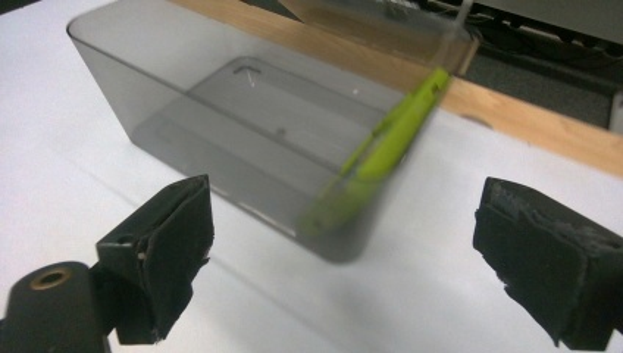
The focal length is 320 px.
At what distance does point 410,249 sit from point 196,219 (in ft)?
0.597

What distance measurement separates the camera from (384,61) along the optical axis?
0.298 meters

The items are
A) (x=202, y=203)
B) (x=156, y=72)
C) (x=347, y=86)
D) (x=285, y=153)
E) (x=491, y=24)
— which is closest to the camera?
(x=202, y=203)

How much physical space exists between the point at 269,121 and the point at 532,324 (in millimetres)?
250

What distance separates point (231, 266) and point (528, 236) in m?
0.180

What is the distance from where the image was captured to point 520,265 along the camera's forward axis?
0.245 ft

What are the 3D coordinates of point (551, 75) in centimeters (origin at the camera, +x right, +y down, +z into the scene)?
(120.1, -49.9, 158.1)

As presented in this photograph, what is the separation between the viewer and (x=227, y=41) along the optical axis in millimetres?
337

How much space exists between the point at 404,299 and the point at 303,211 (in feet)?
0.293

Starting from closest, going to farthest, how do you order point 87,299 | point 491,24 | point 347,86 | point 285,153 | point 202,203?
1. point 87,299
2. point 202,203
3. point 285,153
4. point 347,86
5. point 491,24

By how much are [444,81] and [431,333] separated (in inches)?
6.54

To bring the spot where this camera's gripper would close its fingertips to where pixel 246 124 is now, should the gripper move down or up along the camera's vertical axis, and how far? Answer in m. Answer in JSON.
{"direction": "up", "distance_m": 0.033}

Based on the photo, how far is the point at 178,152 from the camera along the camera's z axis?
0.756ft

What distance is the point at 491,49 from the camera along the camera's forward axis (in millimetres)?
1712

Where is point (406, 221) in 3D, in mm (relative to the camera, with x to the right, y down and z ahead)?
(72, 34, 241)

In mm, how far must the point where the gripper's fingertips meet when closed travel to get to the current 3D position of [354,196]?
48

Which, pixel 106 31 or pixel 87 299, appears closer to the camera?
pixel 87 299

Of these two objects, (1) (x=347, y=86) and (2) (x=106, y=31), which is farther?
(1) (x=347, y=86)

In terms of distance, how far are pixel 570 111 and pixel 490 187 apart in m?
1.747

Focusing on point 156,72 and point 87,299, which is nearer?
point 87,299

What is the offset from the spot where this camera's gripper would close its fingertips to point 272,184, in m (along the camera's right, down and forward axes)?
(-0.031, -0.001, 0.076)

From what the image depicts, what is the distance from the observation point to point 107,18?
0.223 metres

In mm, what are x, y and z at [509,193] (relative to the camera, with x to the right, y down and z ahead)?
(49, 4, 79)

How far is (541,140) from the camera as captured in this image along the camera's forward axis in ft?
1.092

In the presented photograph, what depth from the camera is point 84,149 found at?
267 mm

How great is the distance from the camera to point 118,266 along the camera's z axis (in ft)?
0.197

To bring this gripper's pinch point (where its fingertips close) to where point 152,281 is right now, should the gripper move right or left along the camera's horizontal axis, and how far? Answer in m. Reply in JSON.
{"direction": "left", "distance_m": 0.040}
